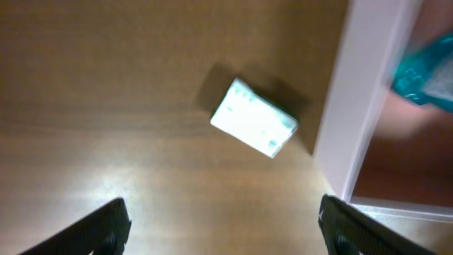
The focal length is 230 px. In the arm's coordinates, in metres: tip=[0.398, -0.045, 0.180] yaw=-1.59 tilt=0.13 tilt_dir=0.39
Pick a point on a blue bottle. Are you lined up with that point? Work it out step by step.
Blue bottle: at (423, 75)
Spot straight below the gripper: (234, 109)
Error right in the image ≈ 0.189 m
Error up in the image ≈ 0.041 m
Image right, in the arm's axes = (cos(yaw), sin(yaw)) = (cos(-1.59), sin(-1.59)) = (-0.019, -1.000)
Image up, in the arm's axes = (-sin(yaw), cos(yaw)) = (1.000, -0.019)
Move = error right × image right + error up × image up = 0.189 × (-0.019, -1.000) + 0.041 × (1.000, -0.019) = (0.037, -0.190) m
New position = tip + move = (0.398, -0.045) + (0.037, -0.190) = (0.435, -0.235) m
Distance to move = √(0.037² + (-0.190)²) = 0.194 m
Lined up (within 0.02 m)? 0.194 ≥ 0.02, so no
